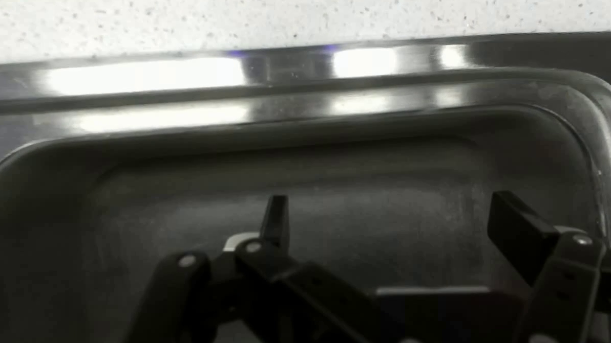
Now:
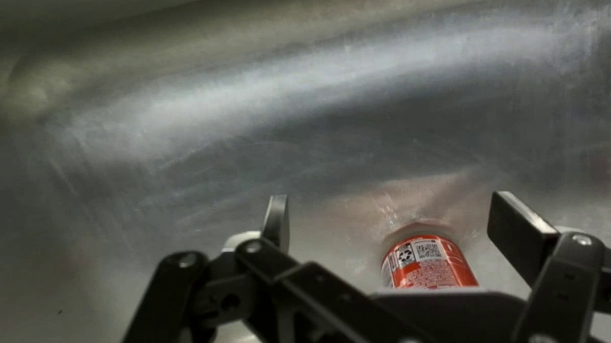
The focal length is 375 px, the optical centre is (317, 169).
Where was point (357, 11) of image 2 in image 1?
[322, 169]
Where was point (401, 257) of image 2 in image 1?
hidden
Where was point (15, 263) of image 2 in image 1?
[50, 314]
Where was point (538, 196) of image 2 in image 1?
hidden
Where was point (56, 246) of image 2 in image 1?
[75, 309]
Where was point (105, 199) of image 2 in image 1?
[123, 275]
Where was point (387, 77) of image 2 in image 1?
[337, 210]
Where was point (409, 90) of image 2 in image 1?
[351, 220]
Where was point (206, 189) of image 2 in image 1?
hidden
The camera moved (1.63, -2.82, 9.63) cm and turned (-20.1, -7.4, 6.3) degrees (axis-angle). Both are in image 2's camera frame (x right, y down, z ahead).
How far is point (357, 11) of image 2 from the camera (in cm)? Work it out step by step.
Match in image 1: (322, 169)
Lens distortion: small
Without the rotation = (322, 169) rotated by (20.1, 7.4, -6.3) degrees = (365, 28)
Parallax in y = 28 - 11 = 17 px
Pixels from centre = 28 - 169 = -141 px
Depth = (focal length × move down - pixels from centre × move ahead) / parallax = (375 × (-2.82) - (-141) × 9.63) / 17 = (-1057.5 - (-1357.83)) / 17 = 300.33 / 17 = 17.7 cm
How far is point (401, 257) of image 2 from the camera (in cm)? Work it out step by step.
Match in image 1: hidden, so can't triangulate
Depth by eye ≈ 22.7 cm
